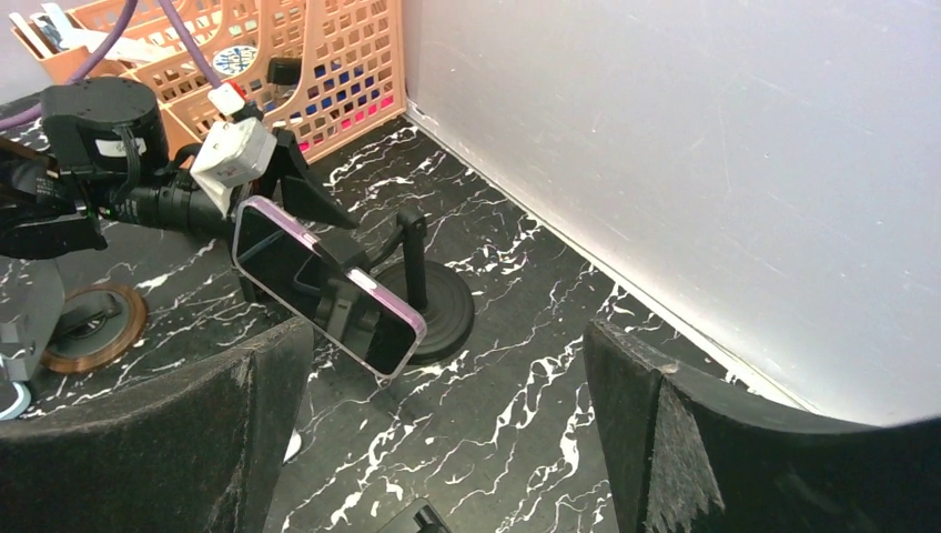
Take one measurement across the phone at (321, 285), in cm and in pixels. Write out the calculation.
True size ≈ 15.2 cm
Edge pixels: (237, 222), (412, 354)
Size in pixels = √((412 - 237)² + (354 - 222)²) = 219 px
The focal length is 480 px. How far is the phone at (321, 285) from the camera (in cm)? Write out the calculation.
Depth = focal length · true size / size in pixels = 480 · 15.2 / 219 = 33.3 cm
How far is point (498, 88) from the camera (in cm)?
52.6
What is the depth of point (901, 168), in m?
0.305
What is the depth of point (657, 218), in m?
0.468
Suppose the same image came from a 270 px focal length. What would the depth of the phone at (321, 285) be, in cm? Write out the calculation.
Depth = focal length · true size / size in pixels = 270 · 15.2 / 219 = 18.7 cm
